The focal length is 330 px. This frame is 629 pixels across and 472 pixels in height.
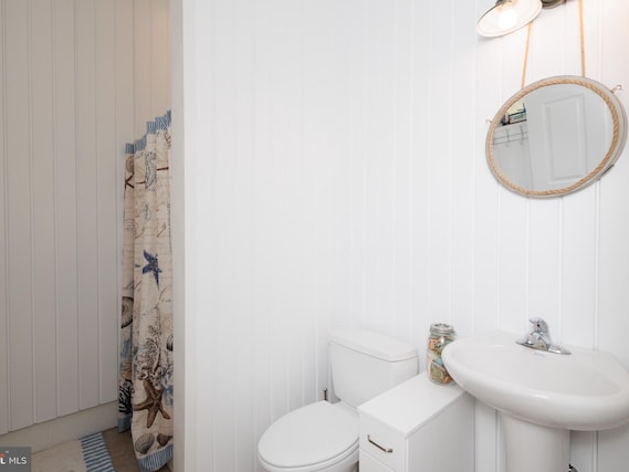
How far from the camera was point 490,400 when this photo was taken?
978 millimetres

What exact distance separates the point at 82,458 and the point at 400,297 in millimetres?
2087

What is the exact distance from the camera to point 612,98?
3.58ft

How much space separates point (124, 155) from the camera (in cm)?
227

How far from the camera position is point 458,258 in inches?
58.4

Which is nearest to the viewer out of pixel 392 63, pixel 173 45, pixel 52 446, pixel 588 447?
pixel 588 447

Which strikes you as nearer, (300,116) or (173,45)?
(173,45)

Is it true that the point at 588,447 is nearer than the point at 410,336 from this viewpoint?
Yes

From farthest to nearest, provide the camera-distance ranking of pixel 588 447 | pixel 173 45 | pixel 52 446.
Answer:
1. pixel 52 446
2. pixel 173 45
3. pixel 588 447

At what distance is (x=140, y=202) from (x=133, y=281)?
1.93 ft

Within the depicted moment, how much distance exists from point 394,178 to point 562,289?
86 centimetres

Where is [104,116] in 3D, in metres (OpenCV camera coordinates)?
(-1.40, -0.80, 2.18)

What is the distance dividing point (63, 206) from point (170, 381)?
4.27 ft

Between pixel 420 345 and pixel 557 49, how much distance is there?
4.34ft

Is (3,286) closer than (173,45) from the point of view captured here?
No

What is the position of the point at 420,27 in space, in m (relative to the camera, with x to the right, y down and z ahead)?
(0.51, -1.00, 1.59)

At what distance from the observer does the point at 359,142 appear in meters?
1.89

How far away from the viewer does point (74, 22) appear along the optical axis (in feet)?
6.75

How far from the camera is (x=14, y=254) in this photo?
188 centimetres

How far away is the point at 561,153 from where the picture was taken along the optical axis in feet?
3.96

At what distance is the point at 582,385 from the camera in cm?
102

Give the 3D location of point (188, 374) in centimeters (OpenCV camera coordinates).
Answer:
(-54, 59, 140)

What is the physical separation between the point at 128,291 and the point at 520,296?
90.0 inches
